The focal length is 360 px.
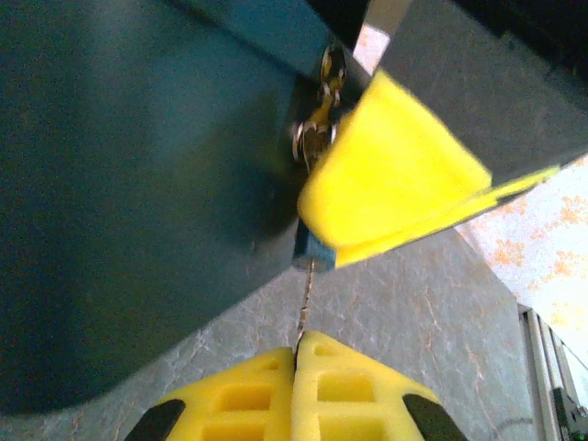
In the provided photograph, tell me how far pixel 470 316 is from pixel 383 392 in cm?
43.5

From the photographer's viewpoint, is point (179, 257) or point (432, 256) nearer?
point (179, 257)

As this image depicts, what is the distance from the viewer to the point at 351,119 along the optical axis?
0.079 meters

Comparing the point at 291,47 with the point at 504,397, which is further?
the point at 504,397

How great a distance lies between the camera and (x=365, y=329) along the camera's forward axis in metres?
0.279

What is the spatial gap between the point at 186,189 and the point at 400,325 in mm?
293

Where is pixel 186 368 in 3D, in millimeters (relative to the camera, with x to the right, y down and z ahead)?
(-48, 69, 168)

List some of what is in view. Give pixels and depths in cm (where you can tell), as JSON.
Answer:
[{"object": "box", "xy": [139, 184], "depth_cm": 5.5}, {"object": "key", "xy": [302, 308]}, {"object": "padlock", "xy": [305, 251], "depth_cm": 8.6}]

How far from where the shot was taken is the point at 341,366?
68 millimetres

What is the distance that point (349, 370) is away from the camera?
67mm

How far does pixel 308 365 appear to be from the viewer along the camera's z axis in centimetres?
6.8

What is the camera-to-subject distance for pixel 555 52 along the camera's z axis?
9.4cm

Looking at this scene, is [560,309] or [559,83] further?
[560,309]

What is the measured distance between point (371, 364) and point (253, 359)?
2.6cm

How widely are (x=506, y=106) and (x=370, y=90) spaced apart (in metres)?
0.032

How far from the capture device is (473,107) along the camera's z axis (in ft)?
0.265

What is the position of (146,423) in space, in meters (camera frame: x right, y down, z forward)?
(-0.023, 0.032, 0.057)

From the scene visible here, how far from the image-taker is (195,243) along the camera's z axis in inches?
2.86
